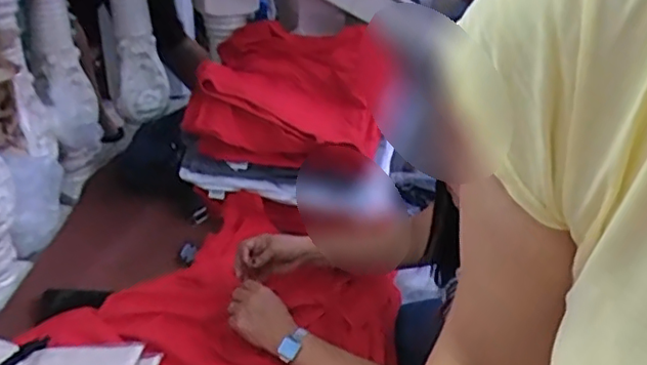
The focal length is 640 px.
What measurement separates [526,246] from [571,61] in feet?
0.339

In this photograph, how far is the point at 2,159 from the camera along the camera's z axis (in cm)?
106.8

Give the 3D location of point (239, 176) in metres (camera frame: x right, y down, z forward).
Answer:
(-0.166, -0.011, 1.249)

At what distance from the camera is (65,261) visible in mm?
1113

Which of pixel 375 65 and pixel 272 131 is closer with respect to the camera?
pixel 272 131

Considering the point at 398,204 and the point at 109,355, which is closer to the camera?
the point at 109,355

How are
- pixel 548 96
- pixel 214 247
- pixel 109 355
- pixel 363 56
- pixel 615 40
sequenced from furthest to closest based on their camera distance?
pixel 363 56 → pixel 214 247 → pixel 109 355 → pixel 548 96 → pixel 615 40

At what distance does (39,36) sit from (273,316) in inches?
29.72

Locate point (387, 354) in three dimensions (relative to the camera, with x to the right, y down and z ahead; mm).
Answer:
(98, 262, 974)

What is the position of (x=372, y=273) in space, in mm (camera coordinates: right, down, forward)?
(86, 161, 1128)

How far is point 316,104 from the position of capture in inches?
54.80

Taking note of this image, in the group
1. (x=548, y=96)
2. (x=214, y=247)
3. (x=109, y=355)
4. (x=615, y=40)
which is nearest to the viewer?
(x=615, y=40)

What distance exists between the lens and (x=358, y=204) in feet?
3.998

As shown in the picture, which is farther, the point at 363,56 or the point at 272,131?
the point at 363,56

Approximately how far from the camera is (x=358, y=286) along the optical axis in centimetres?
109.0

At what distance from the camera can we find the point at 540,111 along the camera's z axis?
263 millimetres

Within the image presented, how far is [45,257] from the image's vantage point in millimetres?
1115

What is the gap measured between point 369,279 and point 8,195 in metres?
0.631

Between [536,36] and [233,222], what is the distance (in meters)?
1.014

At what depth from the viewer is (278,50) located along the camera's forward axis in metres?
1.445

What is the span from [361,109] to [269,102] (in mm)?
220

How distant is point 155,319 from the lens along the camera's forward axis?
94.8 centimetres

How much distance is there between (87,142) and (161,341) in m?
0.590
